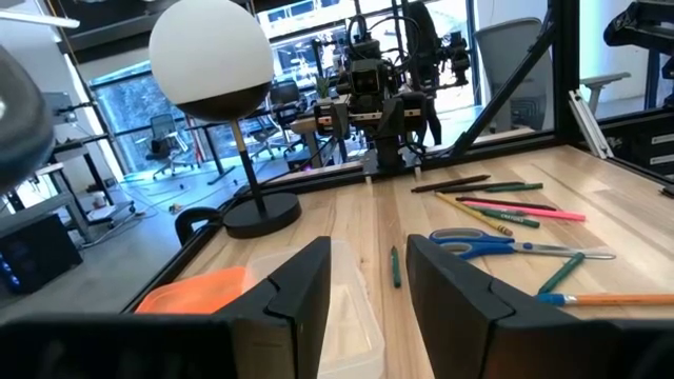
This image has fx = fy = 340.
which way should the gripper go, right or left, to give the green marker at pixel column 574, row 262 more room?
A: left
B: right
A: left

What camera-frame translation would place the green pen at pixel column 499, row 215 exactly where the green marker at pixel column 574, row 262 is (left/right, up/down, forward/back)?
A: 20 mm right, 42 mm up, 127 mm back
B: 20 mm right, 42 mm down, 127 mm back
B: 20 mm right, 42 mm down, 127 mm back

